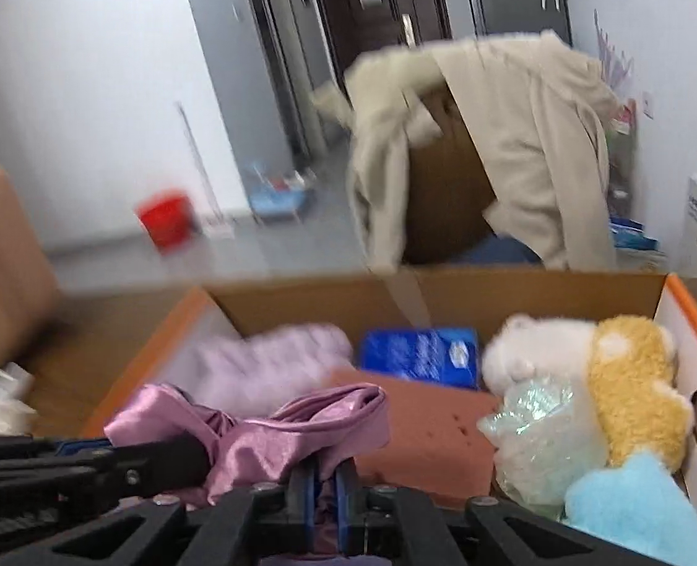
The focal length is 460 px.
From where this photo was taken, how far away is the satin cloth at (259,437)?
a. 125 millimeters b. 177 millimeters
a
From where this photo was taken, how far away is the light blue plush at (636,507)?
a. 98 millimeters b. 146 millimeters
b
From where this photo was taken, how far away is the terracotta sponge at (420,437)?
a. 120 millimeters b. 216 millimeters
b
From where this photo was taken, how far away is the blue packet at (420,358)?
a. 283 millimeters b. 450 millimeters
a
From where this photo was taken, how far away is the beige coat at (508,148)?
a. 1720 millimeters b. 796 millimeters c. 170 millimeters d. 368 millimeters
b
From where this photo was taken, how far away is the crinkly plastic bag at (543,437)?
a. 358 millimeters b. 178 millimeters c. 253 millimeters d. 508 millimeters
b
